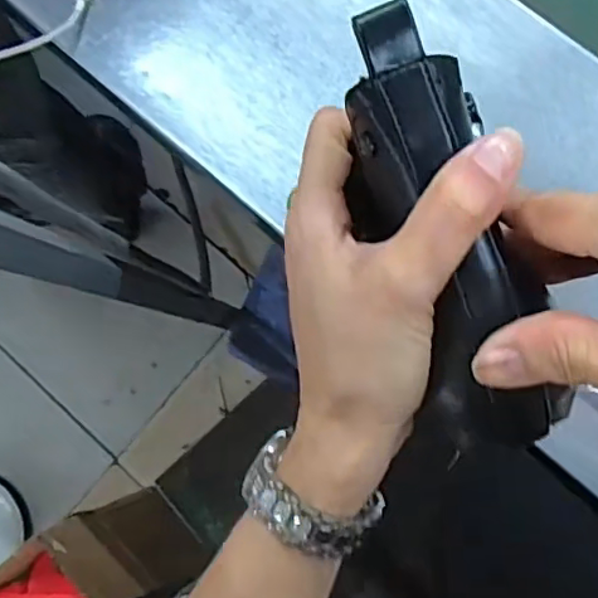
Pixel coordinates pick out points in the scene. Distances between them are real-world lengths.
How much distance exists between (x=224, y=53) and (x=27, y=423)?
101.2 cm

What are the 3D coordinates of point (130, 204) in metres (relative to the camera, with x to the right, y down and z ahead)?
(-0.300, -0.171, 1.305)

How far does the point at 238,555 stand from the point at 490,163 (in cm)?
15.9

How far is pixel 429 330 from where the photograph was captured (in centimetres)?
23.3

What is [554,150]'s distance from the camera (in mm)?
464

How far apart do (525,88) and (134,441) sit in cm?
103.2

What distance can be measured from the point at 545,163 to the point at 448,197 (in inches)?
11.32

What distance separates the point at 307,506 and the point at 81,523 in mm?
862

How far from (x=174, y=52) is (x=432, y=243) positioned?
1.205 ft

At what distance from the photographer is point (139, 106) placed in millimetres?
514

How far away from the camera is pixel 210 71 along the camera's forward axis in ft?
1.677

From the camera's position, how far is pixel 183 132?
1.670 feet

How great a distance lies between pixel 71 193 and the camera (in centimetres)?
97.1

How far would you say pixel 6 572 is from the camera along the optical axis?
952mm

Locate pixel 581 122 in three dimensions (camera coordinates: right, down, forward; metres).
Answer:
(0.191, -0.119, 0.463)

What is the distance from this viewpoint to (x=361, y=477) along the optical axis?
0.252 meters

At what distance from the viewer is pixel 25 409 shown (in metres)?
1.336

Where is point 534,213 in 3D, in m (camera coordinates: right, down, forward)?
(0.075, -0.027, 0.220)
